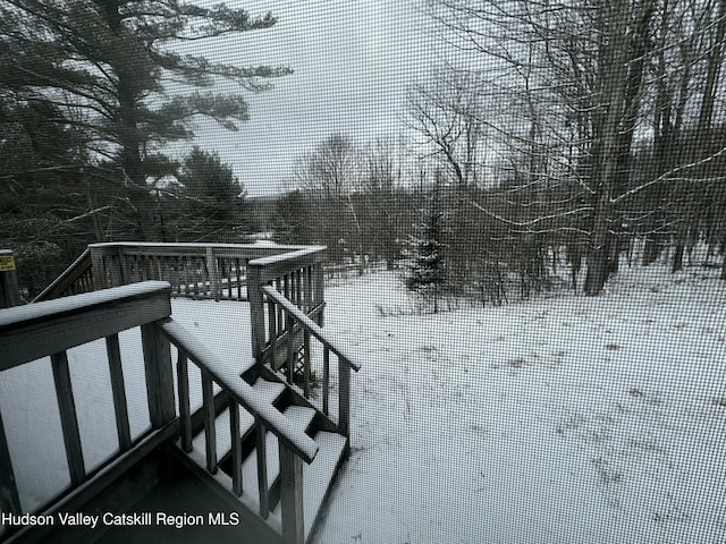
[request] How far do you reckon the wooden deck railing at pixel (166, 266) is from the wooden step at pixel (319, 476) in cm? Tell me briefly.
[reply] Just about 324 cm.
